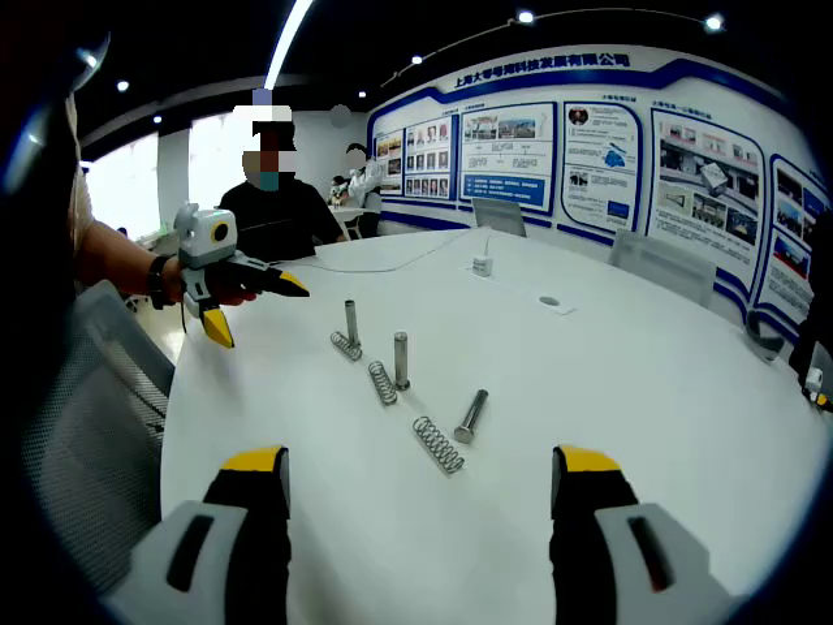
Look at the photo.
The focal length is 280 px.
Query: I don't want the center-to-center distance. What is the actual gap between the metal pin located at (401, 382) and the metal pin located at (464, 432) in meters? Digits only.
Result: 0.063
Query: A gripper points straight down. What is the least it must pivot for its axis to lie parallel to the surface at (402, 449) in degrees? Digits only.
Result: 90
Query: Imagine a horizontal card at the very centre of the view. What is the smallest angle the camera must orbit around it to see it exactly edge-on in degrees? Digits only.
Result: 26
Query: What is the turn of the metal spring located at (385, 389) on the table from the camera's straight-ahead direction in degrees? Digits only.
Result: 24
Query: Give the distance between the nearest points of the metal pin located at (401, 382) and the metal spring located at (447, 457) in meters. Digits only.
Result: 0.045
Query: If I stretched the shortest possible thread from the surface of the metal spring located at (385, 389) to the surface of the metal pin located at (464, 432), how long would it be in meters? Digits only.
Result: 0.062
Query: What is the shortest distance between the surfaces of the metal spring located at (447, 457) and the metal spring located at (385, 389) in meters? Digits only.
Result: 0.031
